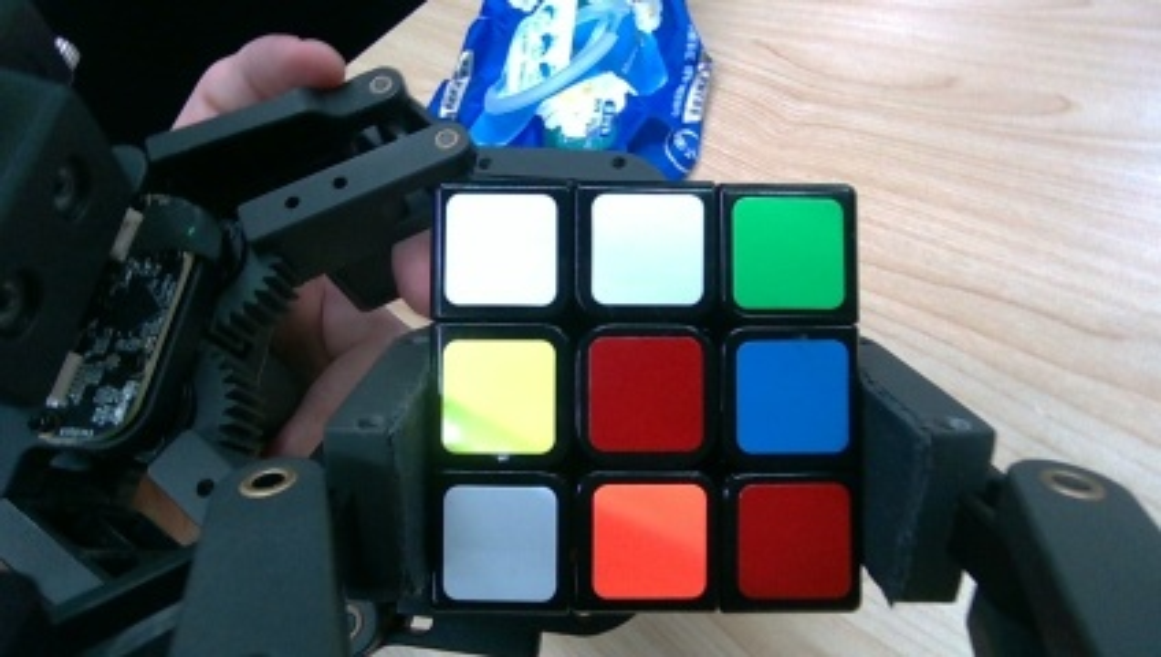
Does the wipe lie farther from the camera than the colour cube at x=642, y=458, or closer to it? Format: JSON
Answer: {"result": "farther"}
If the gripper fingers can only open to 4 centimetres, is the colour cube at x=642, y=458 narrow enough to fit between them? Format: JSON
Answer: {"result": false}
On the screen, to get to the wipe, which vertical direction does the colour cube at x=642, y=458 need to take? Format: JSON
Answer: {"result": "up"}
